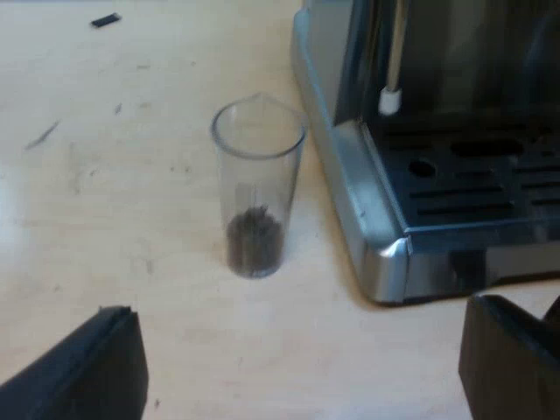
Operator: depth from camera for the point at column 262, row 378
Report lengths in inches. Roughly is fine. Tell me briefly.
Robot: Approximately 12 inches.
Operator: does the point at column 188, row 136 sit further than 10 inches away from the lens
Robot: yep
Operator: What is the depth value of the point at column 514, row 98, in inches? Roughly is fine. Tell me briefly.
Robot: Depth: 16 inches.
